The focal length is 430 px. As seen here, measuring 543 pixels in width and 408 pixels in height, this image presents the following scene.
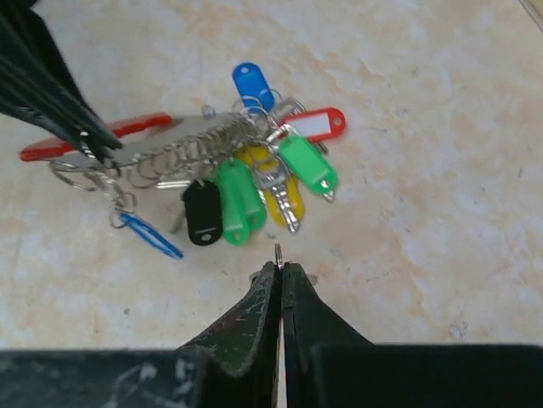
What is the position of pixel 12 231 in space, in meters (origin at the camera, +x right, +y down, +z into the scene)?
(-0.174, 0.018, 0.294)

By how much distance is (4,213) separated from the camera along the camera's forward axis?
0.299 m

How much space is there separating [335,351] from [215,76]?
317mm

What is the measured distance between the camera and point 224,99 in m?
0.320

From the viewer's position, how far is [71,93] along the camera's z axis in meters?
0.176

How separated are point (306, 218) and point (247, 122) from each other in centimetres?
7.5

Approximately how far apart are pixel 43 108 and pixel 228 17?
223mm

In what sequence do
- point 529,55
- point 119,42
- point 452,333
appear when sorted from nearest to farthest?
point 452,333
point 529,55
point 119,42

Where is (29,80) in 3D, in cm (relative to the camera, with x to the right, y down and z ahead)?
(-8.8, -4.5, 15.9)

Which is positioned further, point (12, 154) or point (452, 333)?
point (12, 154)

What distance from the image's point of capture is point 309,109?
0.310 m

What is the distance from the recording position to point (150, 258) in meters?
0.278

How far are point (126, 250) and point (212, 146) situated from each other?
9.2 cm

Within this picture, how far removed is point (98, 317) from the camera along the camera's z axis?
10.49 inches

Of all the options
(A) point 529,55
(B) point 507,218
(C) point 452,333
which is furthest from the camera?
(A) point 529,55

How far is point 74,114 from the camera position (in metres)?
0.169

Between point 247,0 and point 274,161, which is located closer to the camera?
point 274,161

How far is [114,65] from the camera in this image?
0.339m

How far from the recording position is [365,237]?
27.1 cm

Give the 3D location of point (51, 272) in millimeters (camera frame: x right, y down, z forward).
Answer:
(-142, 44, 280)

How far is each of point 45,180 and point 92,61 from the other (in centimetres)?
10.4

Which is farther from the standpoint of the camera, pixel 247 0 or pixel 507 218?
pixel 247 0

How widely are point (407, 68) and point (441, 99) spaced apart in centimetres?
3.6
